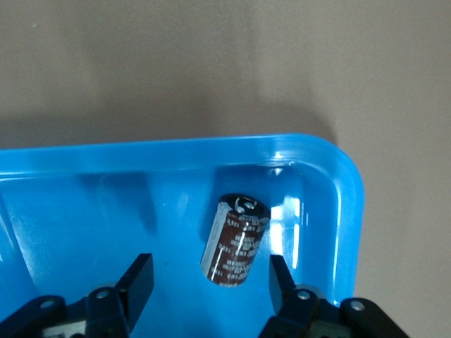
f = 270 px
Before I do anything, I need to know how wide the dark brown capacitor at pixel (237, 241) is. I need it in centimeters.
About 2.8 cm.
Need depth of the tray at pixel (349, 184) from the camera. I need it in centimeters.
About 12.8 cm.
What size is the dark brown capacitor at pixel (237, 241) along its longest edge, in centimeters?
About 5.3 cm.
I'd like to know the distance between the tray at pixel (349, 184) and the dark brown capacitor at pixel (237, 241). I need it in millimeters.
About 63 mm.
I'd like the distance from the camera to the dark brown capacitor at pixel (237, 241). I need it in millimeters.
About 145 mm.
